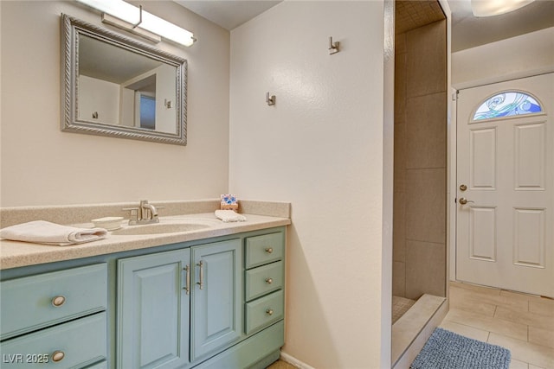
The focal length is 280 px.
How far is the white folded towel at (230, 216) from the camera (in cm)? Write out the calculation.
Edge pixels: (215, 216), (245, 216)
Actual size ≈ 17.7 cm
Apparent size = 245 - 215 = 30 px
Distance from the camera = focal length · actual size / apparent size = 280 · 17.7 / 30 = 165.2 cm
